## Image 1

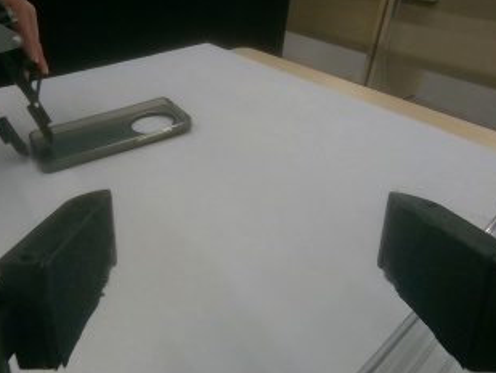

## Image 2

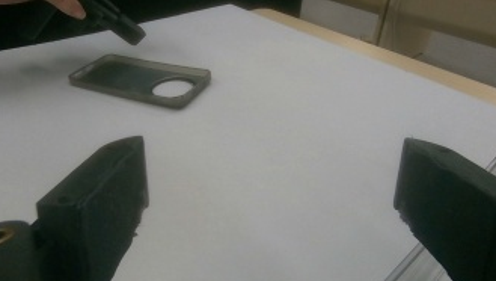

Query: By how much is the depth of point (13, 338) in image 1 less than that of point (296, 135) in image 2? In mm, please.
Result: 259 millimetres.
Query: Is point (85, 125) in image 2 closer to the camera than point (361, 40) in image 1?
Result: Yep.
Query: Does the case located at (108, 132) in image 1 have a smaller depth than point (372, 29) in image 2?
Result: Yep.
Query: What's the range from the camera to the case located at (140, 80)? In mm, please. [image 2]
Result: Roughly 403 millimetres.
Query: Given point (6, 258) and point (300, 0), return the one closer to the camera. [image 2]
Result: Point (6, 258).
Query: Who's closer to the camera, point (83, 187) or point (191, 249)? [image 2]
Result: Point (83, 187).
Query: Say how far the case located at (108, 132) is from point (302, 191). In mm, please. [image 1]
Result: Roughly 223 millimetres.
